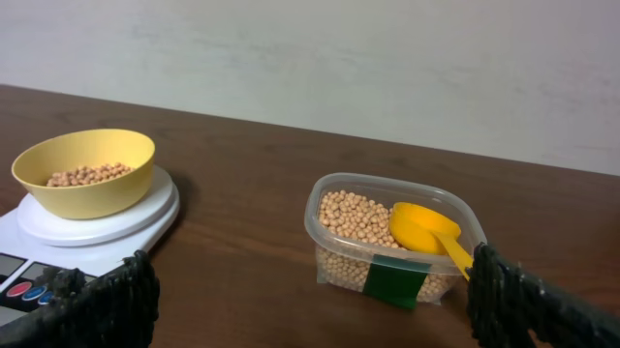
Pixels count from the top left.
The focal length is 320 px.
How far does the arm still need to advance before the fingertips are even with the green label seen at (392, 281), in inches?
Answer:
5.3 in
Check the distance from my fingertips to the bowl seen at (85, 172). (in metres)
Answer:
0.332 m
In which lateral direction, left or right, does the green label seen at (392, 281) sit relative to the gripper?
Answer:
Right
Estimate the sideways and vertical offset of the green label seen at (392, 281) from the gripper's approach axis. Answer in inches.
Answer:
2.9 in right and 4.9 in down
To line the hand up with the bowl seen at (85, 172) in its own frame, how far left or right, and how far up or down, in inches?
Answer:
9.2 in left and 2.6 in down
